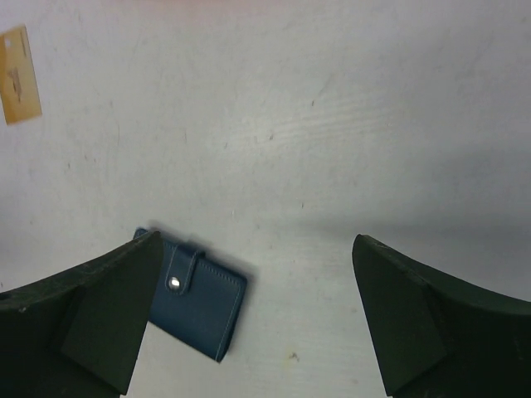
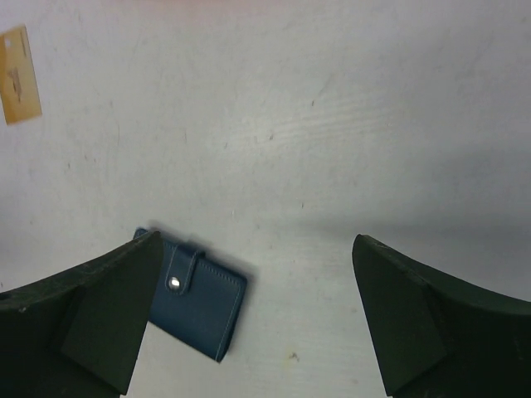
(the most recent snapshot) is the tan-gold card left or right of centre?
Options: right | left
left
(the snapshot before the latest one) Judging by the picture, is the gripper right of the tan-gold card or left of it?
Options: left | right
right
